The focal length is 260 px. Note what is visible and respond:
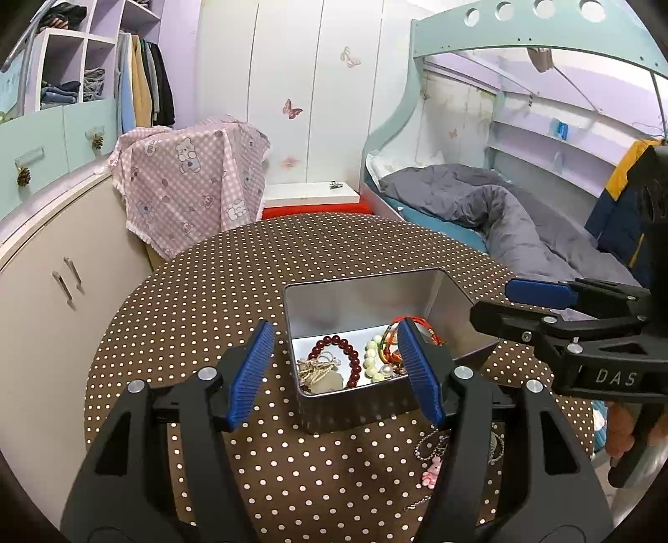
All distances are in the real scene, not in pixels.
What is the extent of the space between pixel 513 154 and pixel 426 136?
72.2 centimetres

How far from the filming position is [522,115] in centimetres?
132.8

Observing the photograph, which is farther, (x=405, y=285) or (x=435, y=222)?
(x=435, y=222)

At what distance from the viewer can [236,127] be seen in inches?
36.64

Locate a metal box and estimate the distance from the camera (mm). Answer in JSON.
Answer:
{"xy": [368, 293], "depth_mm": 209}

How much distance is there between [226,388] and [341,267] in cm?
25.8

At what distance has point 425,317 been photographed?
0.244 meters

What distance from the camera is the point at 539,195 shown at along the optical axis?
136.1cm

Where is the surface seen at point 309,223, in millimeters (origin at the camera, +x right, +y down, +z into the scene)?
(-41, -58, 419)

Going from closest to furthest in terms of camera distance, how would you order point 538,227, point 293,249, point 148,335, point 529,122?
1. point 148,335
2. point 293,249
3. point 538,227
4. point 529,122

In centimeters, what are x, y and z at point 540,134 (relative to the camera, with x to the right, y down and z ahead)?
(141.8, -85.9, 120.5)

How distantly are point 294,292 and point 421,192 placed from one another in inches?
48.81

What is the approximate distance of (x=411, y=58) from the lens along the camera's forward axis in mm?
1262

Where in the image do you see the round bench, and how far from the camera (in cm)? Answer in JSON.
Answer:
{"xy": [200, 301], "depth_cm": 25.1}

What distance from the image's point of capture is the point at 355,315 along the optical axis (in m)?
0.220

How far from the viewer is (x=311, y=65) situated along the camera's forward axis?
4.001 feet

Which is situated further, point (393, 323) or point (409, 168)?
point (409, 168)

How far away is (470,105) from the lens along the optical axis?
5.018 feet

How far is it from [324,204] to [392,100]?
856 millimetres
